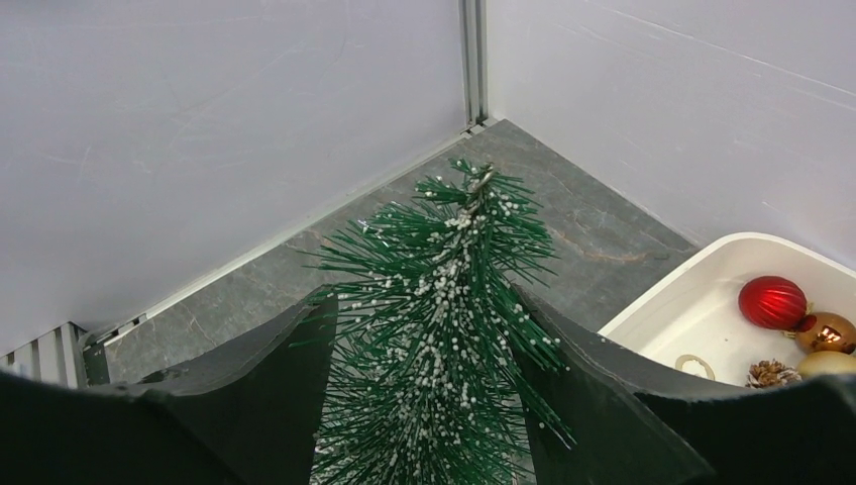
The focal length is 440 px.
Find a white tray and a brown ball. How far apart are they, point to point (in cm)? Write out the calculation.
White tray: pixel (681, 320), depth ≈ 49.2 cm
Brown ball: pixel (830, 330), depth ≈ 42.9 cm
Difference across the image ≈ 11.0 cm
Depth difference = 49.2 - 42.9 = 6.3 cm
Total distance = sqrt(difference across the image^2 + depth difference^2) = sqrt(11.0^2 + 6.3^2) = 12.7 cm
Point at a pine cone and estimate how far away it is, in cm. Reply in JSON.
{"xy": [771, 374], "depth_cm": 41.4}
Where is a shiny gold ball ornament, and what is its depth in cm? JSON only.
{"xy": [825, 361], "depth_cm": 40.5}
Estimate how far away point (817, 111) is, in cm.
38.2
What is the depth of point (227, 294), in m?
0.604
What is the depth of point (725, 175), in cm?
48.2
